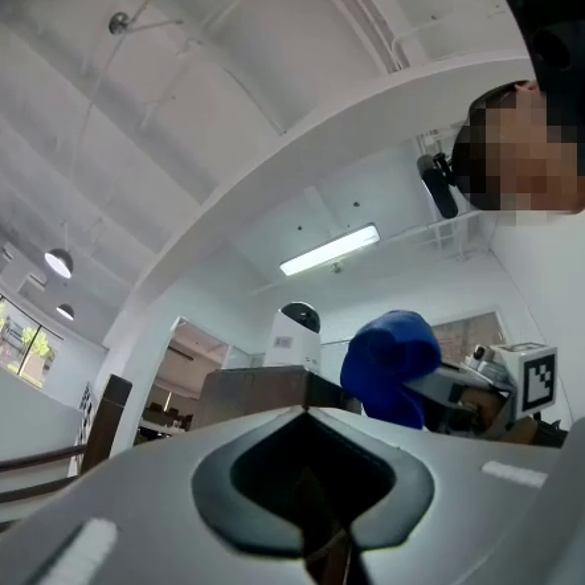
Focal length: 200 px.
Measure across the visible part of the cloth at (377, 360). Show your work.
Actual size ≈ 7.3 cm
Edges: (347, 352), (426, 374)
Size in pixels = √((426 − 347)² + (374 − 352)²) = 82 px
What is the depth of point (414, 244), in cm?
279.3
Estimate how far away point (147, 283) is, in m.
1.882
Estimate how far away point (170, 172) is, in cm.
170.8
